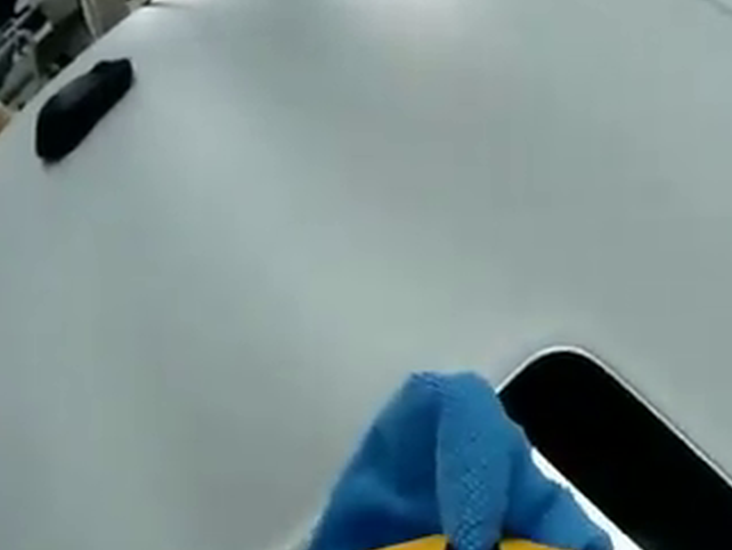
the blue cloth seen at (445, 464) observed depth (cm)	10.7
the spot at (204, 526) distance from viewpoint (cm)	15.3
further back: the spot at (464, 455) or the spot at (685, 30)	spot at (685, 30)
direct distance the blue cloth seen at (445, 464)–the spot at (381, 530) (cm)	2.7
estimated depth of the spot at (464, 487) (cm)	10.2
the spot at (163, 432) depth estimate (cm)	17.6
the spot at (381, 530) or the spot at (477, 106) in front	spot at (381, 530)
